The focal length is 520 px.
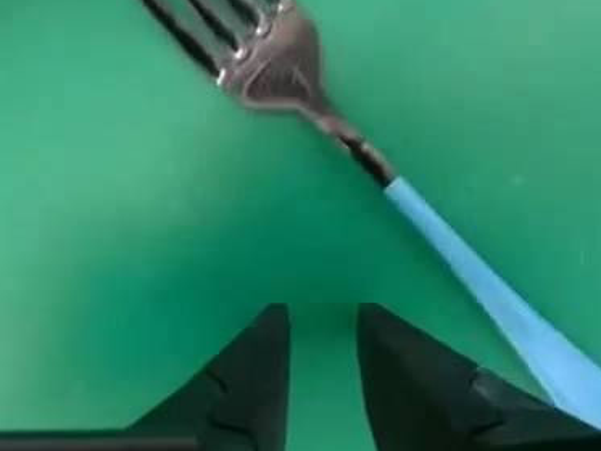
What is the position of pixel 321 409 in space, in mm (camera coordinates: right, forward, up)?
(4, 110, -39)

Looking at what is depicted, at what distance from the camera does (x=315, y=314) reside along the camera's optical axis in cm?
10.8

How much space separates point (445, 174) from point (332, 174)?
22 millimetres

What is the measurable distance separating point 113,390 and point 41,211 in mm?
40

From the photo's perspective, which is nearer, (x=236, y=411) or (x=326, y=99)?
(x=236, y=411)

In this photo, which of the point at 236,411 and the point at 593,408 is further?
the point at 593,408

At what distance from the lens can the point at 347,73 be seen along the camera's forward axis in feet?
0.335

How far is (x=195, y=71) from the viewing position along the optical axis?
0.100 meters

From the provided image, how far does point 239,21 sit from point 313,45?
0.015 meters

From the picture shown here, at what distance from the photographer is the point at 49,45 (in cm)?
9.8

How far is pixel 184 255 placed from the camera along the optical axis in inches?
4.12

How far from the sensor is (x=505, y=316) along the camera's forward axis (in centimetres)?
10.7

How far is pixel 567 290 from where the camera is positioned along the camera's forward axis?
11.0cm

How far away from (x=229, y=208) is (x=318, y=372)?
39 millimetres

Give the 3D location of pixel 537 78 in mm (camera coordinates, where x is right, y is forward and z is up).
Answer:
(46, 104, 29)

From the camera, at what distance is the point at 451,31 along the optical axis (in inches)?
4.03

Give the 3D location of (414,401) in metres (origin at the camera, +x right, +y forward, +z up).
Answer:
(0.016, 0.074, -0.025)

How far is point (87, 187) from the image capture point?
4.02 inches

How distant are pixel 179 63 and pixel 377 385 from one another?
70 mm

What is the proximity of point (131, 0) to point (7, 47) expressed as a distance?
0.085ft
